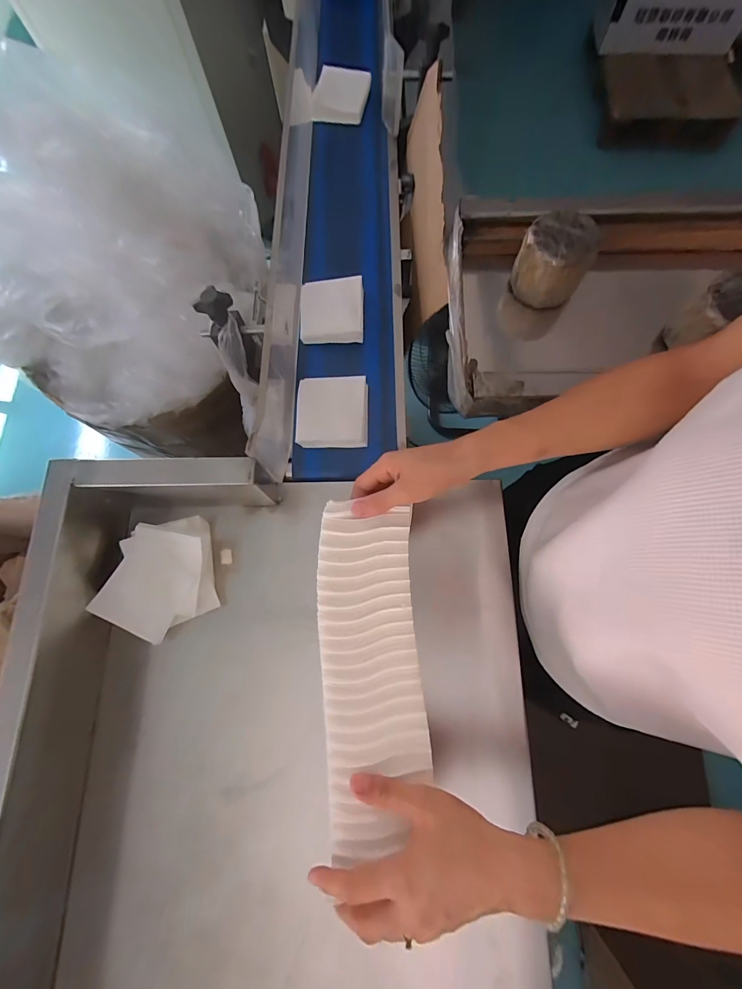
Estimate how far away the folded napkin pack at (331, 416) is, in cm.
51.2
